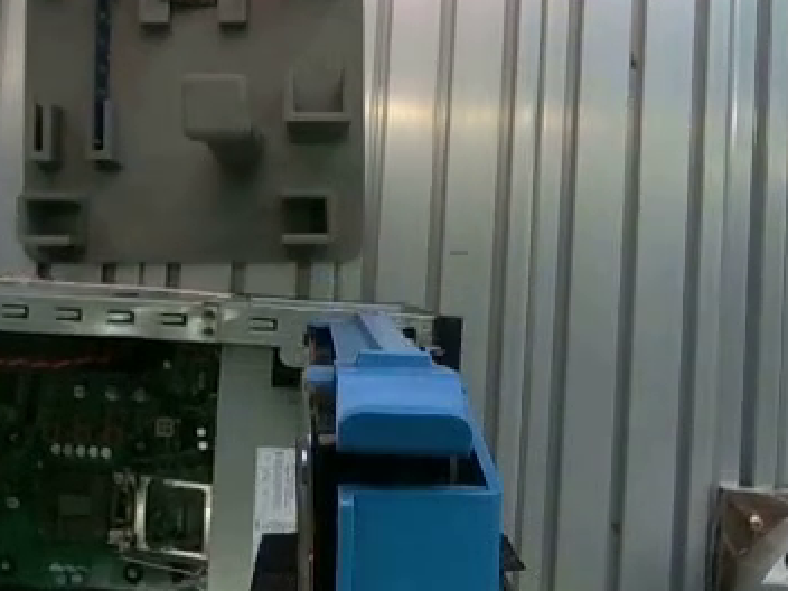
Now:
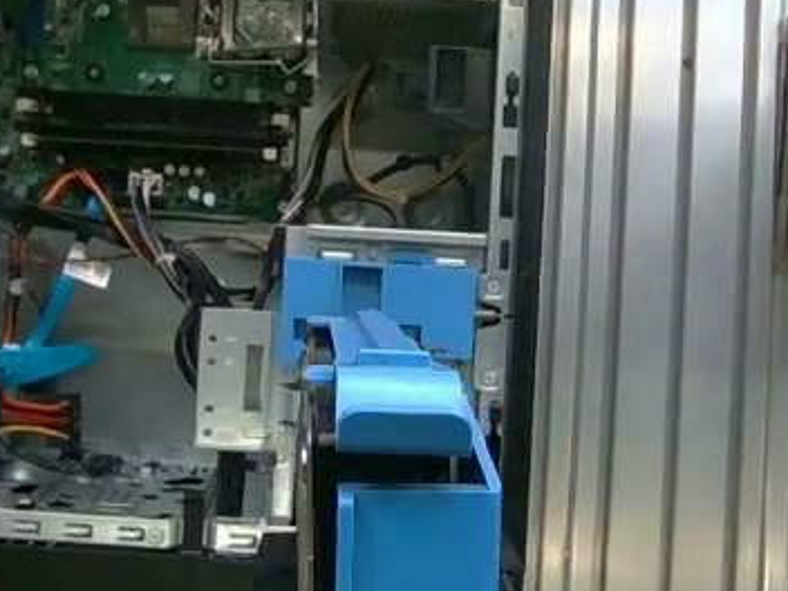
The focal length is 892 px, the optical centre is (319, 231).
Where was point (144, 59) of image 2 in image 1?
[55, 552]
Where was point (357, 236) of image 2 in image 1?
out of view
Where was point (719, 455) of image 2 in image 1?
out of view
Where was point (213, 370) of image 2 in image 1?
out of view
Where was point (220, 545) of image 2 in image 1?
out of view
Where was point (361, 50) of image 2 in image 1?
hidden
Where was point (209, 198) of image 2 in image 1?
out of view
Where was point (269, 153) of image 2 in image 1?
out of view
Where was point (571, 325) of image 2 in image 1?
out of view
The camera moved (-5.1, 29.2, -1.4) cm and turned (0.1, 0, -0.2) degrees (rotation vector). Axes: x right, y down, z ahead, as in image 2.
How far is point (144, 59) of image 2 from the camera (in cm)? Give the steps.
In image 1: (55, 552)
Lens distortion: small
With the camera's turn undone = (55, 552) rotated by (-0.1, 0, 0.2) degrees = (54, 553)
Disparity in y = 553 - 59 = 494 px
Pixels from centre = 553 - 231 = 322 px
Depth = (focal length * move down - pixels from centre * move ahead) / disparity = (892 * 29.2 - 322 * (-1.4)) / 494 = (26046.4 - (-450.8)) / 494 = 26497.2 / 494 = 53.6 cm
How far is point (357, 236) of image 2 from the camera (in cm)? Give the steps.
In image 1: out of view, so can't triangulate
Depth by eye ~ 37.7 cm
